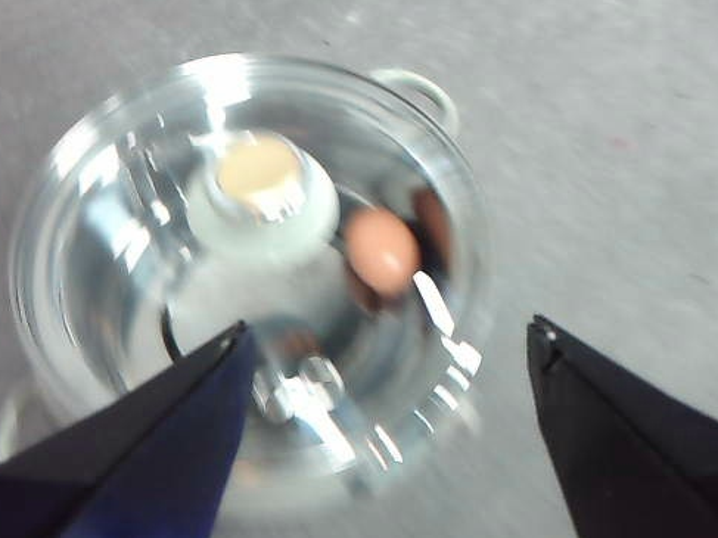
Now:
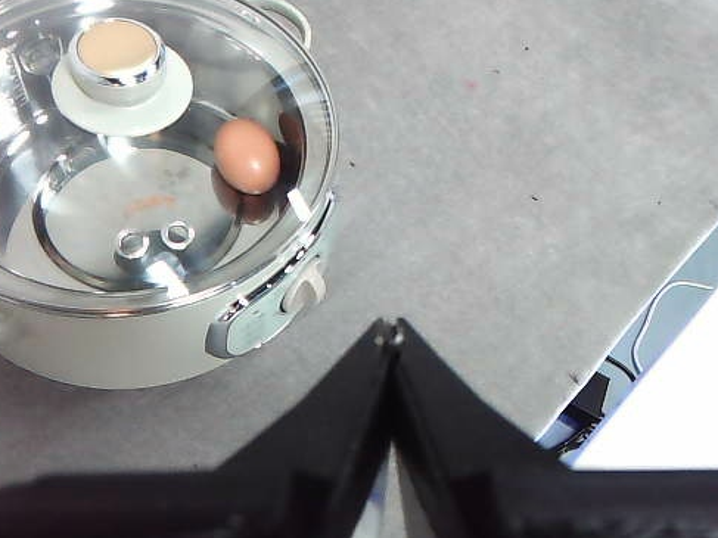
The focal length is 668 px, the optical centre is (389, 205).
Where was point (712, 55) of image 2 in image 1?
out of view
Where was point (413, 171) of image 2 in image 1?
[558, 249]
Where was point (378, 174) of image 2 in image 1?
[518, 253]
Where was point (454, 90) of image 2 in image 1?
[601, 150]
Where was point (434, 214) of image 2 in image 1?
[584, 301]
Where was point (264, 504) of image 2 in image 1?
on the gripper
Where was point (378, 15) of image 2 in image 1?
[511, 66]
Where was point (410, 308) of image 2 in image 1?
hidden
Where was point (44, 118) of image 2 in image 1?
[167, 216]
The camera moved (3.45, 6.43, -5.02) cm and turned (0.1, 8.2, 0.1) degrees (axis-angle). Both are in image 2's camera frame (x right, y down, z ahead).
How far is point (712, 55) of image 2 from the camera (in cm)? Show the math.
Match in image 1: out of view, so can't triangulate
Estimated depth ≈ 74.9 cm
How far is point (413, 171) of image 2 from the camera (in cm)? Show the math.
Match in image 1: (558, 249)
Lens distortion: small
Without the rotation = (558, 249) rotated by (-0.1, -8.2, -0.1) degrees = (459, 249)
Shift in y = 249 − 171 = 78 px
Pixels from centre = 249 − 205 = 44 px
Depth = (focal length × move down − pixels from centre × move ahead) ÷ shift = (668 × 6.43 − 44 × (-5.02)) ÷ 78 = (4295.24 − (-220.88)) ÷ 78 = 4516.12 ÷ 78 = 57.9 cm
